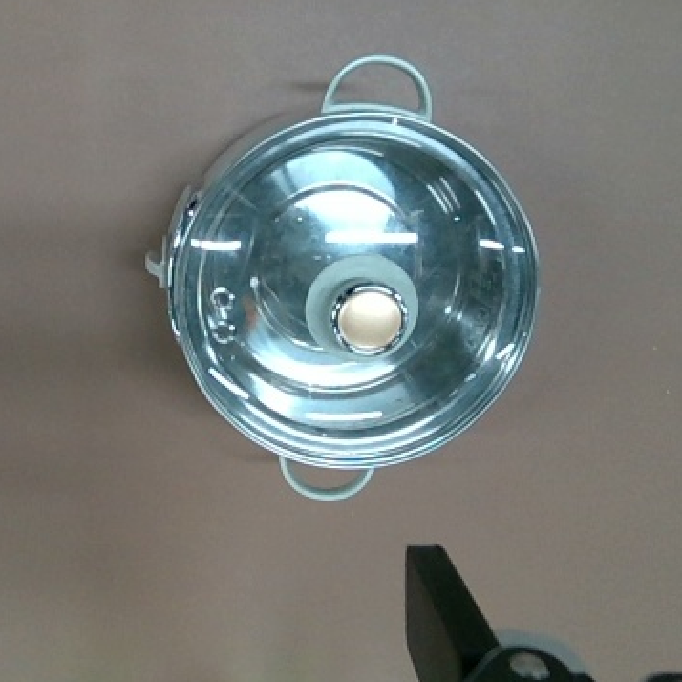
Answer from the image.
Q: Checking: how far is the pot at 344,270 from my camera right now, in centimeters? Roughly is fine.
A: I'd say 45 centimeters.
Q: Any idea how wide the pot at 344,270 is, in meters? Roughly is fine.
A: The pot at 344,270: about 0.24 meters.
